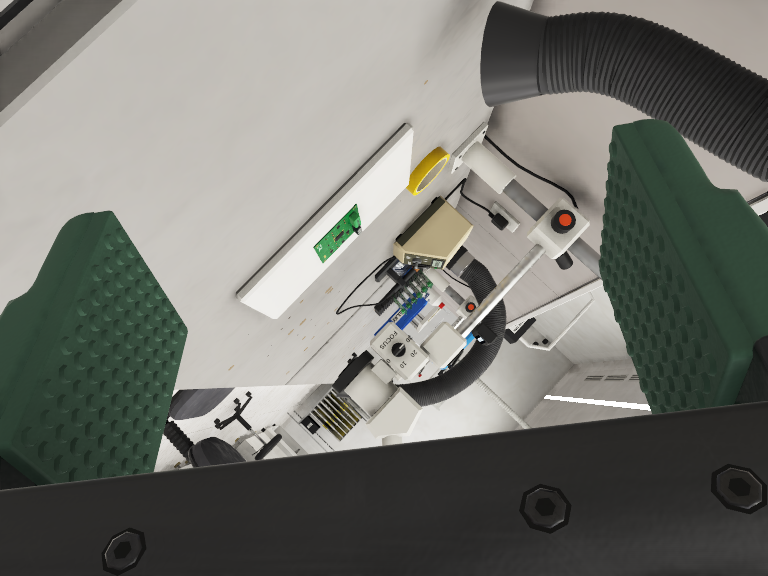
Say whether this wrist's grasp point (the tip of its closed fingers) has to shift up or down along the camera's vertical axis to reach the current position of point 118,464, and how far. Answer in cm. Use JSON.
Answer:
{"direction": "down", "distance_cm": 4.1}

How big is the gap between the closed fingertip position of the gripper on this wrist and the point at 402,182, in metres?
0.823

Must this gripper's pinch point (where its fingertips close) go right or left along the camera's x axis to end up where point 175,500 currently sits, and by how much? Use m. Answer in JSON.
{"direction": "left", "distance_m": 0.020}

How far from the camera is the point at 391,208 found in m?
1.104

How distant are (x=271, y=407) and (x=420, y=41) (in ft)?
27.695

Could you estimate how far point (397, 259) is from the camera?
60.87 inches

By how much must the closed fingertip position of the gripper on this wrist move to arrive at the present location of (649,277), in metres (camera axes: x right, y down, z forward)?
(0.046, 0.008, -0.030)

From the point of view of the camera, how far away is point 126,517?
6.8cm

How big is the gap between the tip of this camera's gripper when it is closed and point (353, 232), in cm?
79.5

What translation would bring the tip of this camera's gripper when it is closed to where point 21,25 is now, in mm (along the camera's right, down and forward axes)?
(-170, -115, 168)

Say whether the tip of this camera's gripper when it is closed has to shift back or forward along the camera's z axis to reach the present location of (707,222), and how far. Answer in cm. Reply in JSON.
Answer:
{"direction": "back", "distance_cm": 4.1}

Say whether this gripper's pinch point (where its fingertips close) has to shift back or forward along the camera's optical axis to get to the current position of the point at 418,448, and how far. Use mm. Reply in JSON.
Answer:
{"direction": "back", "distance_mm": 64}

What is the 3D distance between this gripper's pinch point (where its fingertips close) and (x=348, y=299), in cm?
137.1

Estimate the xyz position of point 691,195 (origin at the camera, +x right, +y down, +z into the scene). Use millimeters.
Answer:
(46, -14, 95)

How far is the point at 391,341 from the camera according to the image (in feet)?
3.695

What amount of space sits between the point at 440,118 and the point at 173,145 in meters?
0.563

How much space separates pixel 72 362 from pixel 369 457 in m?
0.062

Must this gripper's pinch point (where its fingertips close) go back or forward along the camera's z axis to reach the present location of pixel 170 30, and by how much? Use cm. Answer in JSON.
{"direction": "forward", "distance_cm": 19.4}

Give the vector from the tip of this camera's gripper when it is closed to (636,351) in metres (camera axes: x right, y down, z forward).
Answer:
(0.050, 0.022, -0.013)

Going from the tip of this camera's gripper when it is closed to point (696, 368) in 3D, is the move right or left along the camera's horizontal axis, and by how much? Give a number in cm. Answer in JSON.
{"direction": "right", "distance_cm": 4.7}
